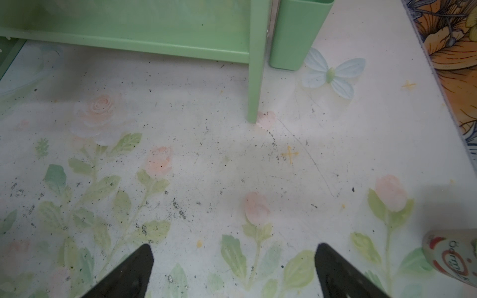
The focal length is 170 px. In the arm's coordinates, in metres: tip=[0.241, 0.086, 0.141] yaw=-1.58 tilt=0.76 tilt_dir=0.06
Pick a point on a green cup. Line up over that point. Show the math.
Green cup: at (299, 33)
Where the gripper would land: (238, 228)
Error right in the picture ~ 0.086 m
Error up in the picture ~ 0.232 m
Picture right, in the arm's axes = (cos(yaw), sin(yaw)) = (cos(-1.58), sin(-1.58)) = (-0.009, -1.000)
Picture up, in the arm's axes = (-sin(yaw), cos(yaw)) = (1.000, -0.009)
Move = error right * picture right + error up * picture up = 0.086 * (-0.009, -1.000) + 0.232 * (1.000, -0.009) = (0.231, -0.088) m
Goal = tip + move = (0.241, 0.086) + (0.231, -0.088) = (0.472, -0.002) m
Length of the move = sqrt(0.231**2 + (-0.088)**2) = 0.247 m
Lined up before the move (within 0.02 m)? 0.247 >= 0.02, so no
